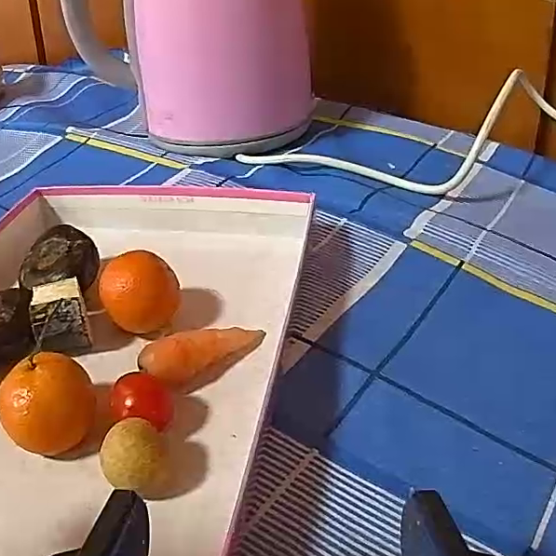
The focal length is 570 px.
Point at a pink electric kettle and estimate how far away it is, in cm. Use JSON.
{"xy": [216, 6], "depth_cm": 35.0}
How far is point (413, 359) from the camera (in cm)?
25.9
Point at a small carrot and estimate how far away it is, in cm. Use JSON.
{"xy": [202, 349], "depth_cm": 23.8}
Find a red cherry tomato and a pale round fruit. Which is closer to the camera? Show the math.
Red cherry tomato: at (142, 399), depth ≈ 20.8 cm
Pale round fruit: at (132, 454), depth ≈ 18.6 cm
Depths: 18.6 < 20.8
Closer: pale round fruit
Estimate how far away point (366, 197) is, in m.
0.361
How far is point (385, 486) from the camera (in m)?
0.208
